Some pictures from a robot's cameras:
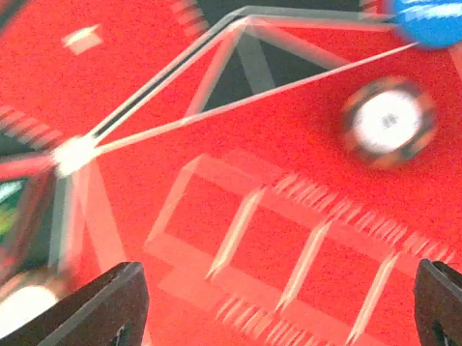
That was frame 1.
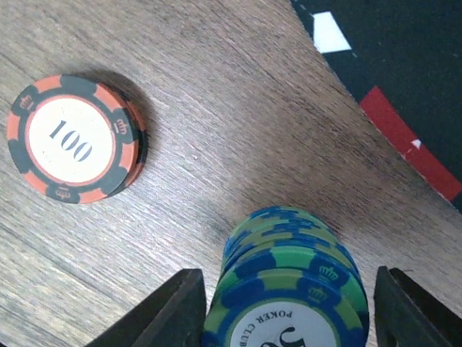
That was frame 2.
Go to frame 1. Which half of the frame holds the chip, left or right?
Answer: right
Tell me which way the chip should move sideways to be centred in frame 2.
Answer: right
